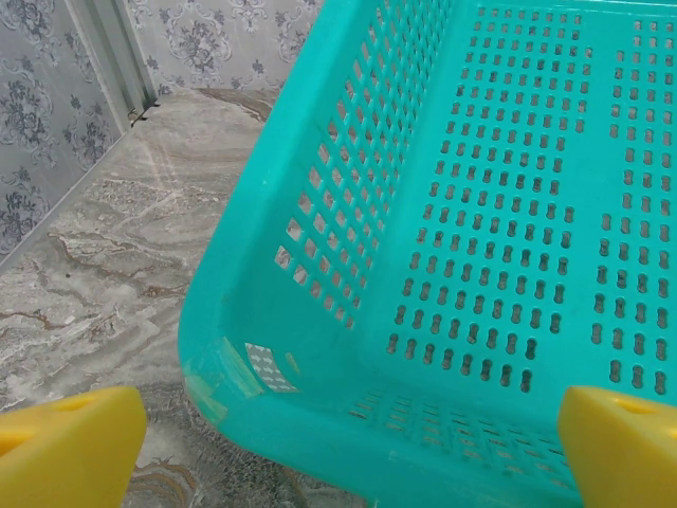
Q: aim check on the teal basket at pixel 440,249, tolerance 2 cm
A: Nope
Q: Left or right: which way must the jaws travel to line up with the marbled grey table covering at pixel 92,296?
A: The answer is left.
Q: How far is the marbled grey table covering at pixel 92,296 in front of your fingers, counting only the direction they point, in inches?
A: 5.0 in from the fingertips.
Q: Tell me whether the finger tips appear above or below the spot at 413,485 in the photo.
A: In the photo, the finger tips are above the spot at 413,485.
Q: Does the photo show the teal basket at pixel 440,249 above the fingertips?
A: Yep.
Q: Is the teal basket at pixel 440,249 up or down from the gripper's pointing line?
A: In the gripper frame, pointing straight at the teal basket at pixel 440,249 requires the gripper to move down.
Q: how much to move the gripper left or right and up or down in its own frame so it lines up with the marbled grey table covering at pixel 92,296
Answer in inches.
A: It's 5.7 in to the left and 1.9 in down.
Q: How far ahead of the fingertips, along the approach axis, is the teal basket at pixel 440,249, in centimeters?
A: Around 13.2 cm to go.
